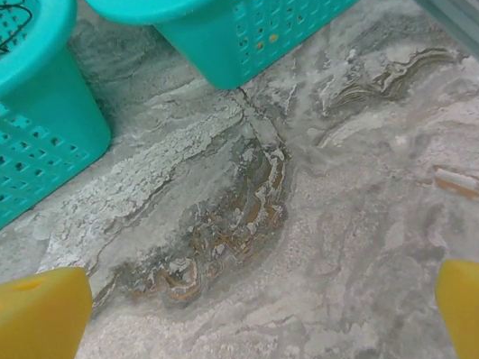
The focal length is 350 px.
How far left or right, up or down, and forward or back must the fingertips move to reach the teal basket at column 38, row 129? Give it in cm. Round it. Spell it out. Ten centimetres left / one centimetre up / eight centimetres forward
